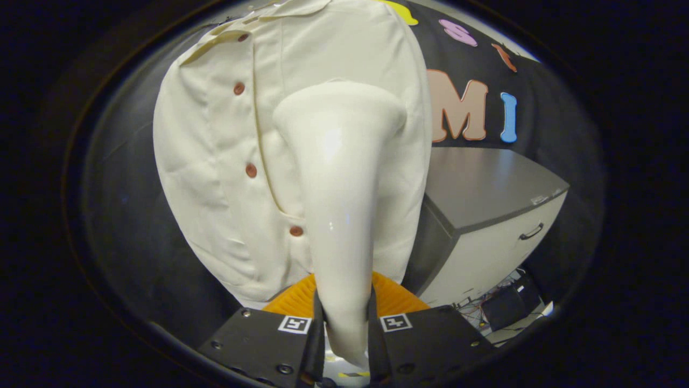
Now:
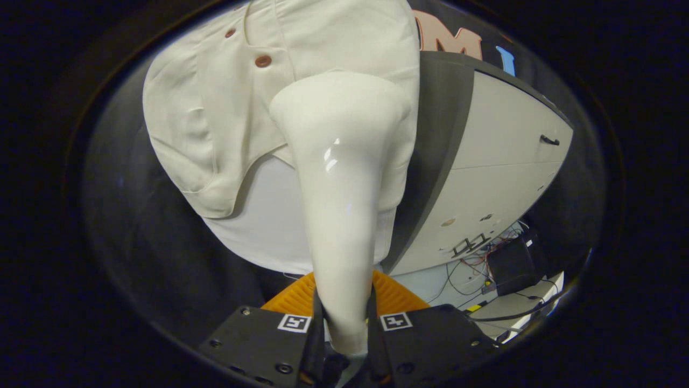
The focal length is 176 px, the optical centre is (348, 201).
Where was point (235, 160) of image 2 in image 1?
[275, 281]
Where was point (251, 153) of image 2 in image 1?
[289, 280]
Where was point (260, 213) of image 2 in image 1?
hidden
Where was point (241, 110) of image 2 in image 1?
[282, 258]
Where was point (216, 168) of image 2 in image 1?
[257, 279]
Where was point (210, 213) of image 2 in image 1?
[245, 298]
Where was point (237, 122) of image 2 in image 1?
[278, 263]
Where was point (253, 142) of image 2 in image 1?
[291, 276]
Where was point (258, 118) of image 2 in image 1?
[296, 265]
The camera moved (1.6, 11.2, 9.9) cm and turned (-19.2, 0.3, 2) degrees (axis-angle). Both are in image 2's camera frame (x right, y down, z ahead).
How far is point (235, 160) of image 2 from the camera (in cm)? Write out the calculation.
Same point in image 1: (275, 281)
Lens distortion: too large to triangulate
Depth by eye ≈ 16.1 cm
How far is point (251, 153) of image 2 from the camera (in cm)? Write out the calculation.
Same point in image 1: (289, 280)
Lens distortion: too large to triangulate
Depth by eye ≈ 15.8 cm
